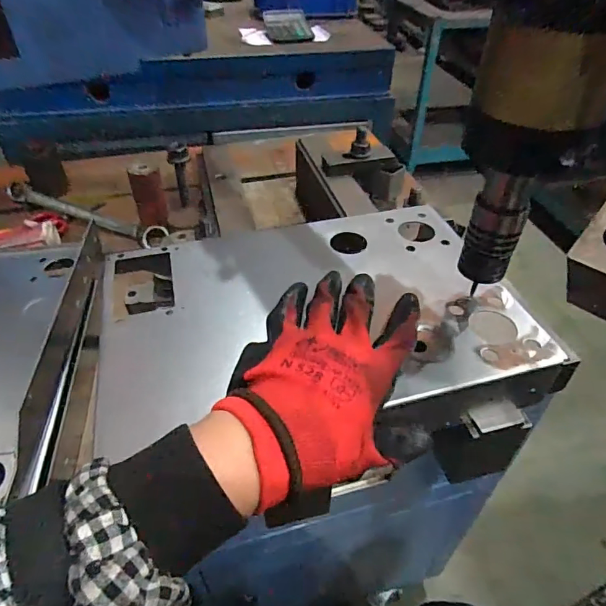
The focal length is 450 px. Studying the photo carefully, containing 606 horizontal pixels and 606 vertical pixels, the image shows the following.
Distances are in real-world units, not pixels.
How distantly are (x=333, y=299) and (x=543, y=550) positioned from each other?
1104 millimetres

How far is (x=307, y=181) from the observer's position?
0.685 meters

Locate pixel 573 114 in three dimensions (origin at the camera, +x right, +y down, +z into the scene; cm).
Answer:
(13.2, -9.2, 21.7)

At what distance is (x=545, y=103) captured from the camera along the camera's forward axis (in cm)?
21.8

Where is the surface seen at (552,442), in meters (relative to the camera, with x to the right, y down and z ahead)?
(0.660, 0.369, 1.217)

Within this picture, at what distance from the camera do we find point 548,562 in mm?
1068

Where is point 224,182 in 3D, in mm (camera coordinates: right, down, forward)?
(-100, -154, 570)

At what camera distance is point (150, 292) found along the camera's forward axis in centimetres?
45.0

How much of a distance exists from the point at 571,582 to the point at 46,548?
4.053 feet

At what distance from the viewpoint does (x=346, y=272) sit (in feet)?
1.203

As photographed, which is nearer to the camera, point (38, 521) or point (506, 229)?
point (38, 521)

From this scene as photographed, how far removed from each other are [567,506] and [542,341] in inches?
41.40

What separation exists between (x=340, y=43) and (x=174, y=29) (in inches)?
27.73

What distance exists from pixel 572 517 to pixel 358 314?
1.146 metres

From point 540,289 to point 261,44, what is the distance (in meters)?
1.040

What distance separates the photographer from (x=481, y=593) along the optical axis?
1.024 m

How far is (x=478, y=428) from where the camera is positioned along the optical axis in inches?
12.67

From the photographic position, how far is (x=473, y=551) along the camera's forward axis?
3.516ft

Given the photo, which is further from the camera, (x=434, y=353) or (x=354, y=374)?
(x=434, y=353)

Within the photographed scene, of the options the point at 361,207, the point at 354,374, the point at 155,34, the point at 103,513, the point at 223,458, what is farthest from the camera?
the point at 155,34

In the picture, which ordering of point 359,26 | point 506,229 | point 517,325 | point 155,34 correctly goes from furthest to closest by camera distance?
1. point 359,26
2. point 155,34
3. point 517,325
4. point 506,229

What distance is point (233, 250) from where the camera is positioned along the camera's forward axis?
392 millimetres

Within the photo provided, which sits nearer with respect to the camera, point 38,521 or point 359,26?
point 38,521
